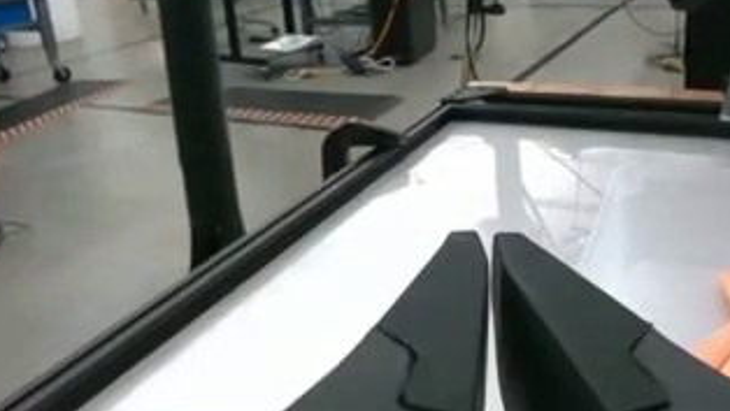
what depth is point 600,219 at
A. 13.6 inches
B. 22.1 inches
B
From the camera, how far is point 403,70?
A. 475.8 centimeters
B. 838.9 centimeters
A
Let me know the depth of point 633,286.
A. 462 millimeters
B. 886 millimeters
A
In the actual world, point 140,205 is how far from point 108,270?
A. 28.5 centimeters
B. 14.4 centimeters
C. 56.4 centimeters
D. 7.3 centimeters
C
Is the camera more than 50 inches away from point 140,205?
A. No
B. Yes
B
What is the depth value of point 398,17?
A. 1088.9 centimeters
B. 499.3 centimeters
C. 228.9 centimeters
B
